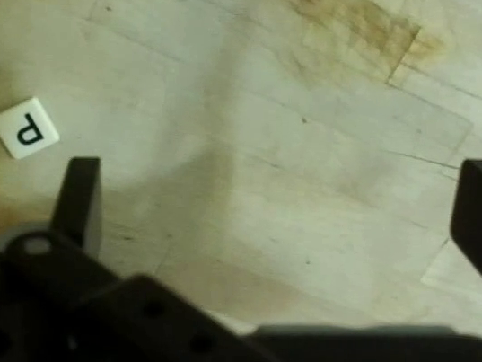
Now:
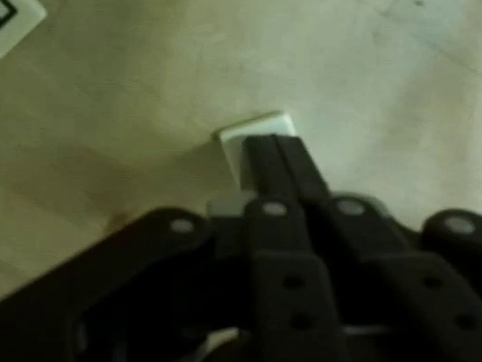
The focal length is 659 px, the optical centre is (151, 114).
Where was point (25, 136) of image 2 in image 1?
out of view
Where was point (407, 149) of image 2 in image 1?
[129, 112]
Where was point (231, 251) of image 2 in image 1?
on the gripper
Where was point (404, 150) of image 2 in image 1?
[126, 113]
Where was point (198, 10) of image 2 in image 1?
out of view
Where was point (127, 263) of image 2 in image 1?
on the gripper
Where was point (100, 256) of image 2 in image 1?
on the gripper
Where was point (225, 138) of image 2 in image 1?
out of view
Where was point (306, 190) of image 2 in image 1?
on the gripper
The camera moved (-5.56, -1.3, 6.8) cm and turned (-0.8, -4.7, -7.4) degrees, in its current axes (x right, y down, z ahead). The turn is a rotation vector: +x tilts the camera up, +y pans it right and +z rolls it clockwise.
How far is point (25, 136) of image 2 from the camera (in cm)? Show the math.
Same point in image 1: out of view, so can't triangulate
Depth ~ 17.9 cm
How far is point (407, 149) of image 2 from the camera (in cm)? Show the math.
Same point in image 1: (129, 112)
Lens distortion: small
With the camera's turn undone = (129, 112) rotated by (0.8, 4.7, 7.4) degrees = (184, 103)
Disparity in x = 184 - 407 = -223 px
Pixels from centre = 184 - 151 = 33 px
Depth = (focal length * move right - pixels from centre * move ahead) / disparity = (659 * (-5.56) - 33 * 6.8) / (-223) = (-3664.04 - 224.4) / (-223) = -3888.44 / (-223) = 17.4 cm
